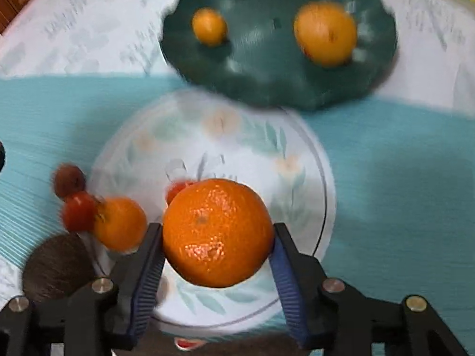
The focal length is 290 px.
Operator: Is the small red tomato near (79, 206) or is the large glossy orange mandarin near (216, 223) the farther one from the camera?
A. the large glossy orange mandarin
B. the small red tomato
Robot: B
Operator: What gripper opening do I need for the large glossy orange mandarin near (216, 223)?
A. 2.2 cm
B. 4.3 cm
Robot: B
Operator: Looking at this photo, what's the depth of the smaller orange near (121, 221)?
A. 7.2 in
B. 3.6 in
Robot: A
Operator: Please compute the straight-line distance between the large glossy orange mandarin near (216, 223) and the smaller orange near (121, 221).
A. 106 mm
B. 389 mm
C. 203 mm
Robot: A
